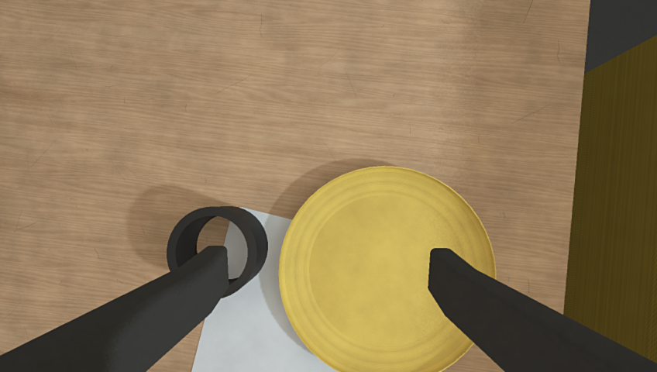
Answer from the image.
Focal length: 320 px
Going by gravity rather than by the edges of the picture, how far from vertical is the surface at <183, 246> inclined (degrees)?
0°.
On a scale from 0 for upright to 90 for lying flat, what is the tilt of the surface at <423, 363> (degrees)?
63°.
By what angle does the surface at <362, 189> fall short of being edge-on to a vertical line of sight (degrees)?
73°.
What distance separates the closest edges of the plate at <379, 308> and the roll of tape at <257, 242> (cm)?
1.8 cm.
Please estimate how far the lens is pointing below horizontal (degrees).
86°.
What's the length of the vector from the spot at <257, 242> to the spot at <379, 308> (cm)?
15.5 cm.
